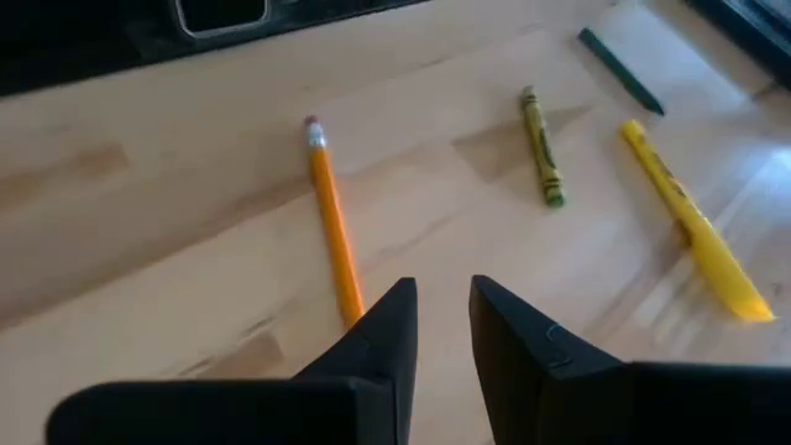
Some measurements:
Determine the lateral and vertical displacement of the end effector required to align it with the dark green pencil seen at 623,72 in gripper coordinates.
right 15.4 centimetres, up 5.7 centimetres
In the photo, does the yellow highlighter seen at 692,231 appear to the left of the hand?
nope
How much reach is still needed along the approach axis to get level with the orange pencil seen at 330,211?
6.8 centimetres
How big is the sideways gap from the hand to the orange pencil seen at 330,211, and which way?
left 4.2 centimetres
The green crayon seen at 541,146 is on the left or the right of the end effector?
right
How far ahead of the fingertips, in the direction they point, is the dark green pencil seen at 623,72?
22.3 centimetres
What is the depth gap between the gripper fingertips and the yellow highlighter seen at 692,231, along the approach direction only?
12.1 centimetres
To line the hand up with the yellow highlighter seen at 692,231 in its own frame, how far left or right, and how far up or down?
right 15.9 centimetres, down 3.0 centimetres
